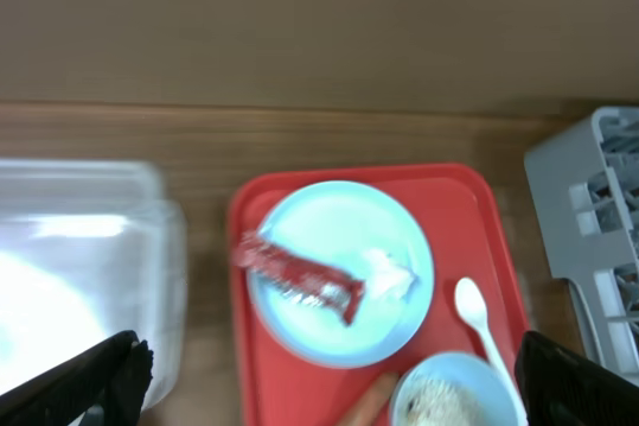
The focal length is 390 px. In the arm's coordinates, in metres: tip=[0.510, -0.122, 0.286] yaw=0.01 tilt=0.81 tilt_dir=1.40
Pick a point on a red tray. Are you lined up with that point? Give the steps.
Red tray: at (299, 393)
Where the gripper would land, going straight down: (276, 348)
Error right in the picture ~ 0.024 m
Error up in the picture ~ -0.039 m
Picture right, in the arm's axes = (cos(yaw), sin(yaw)) = (cos(0.01), sin(0.01)) = (1.000, 0.010)
Picture up, in the arm's axes = (-sin(yaw), cos(yaw)) = (-0.010, 1.000)
Move = error right * picture right + error up * picture up = 0.024 * (1.000, 0.010) + (-0.039) * (-0.010, 1.000) = (0.024, -0.039) m
Target = tip + move = (0.510, -0.122) + (0.024, -0.039) = (0.534, -0.161) m
Distance to move = sqrt(0.024**2 + (-0.039)**2) = 0.046 m
Lined up (within 0.02 m)? 0.046 >= 0.02, so no
